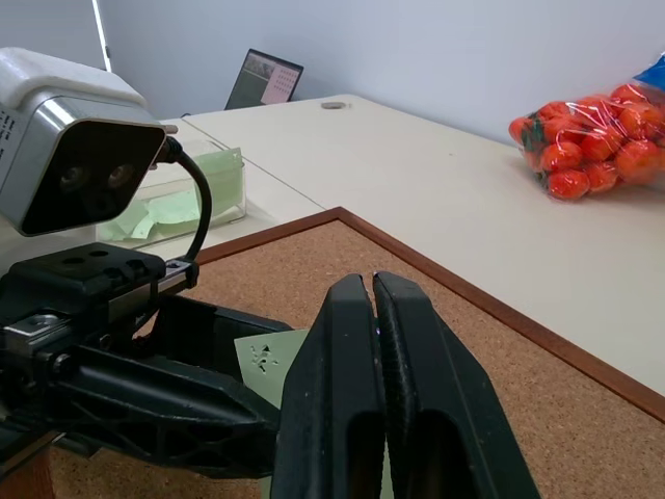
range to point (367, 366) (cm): 6.2
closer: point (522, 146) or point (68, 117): point (68, 117)
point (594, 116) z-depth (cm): 45.8
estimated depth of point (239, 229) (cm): 38.7
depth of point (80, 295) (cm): 10.9
